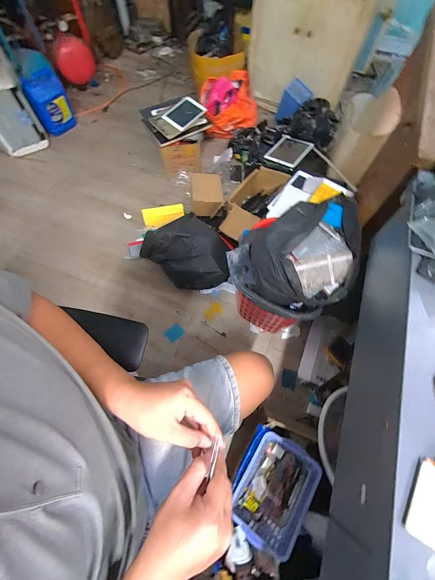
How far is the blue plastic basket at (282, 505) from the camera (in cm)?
69.0
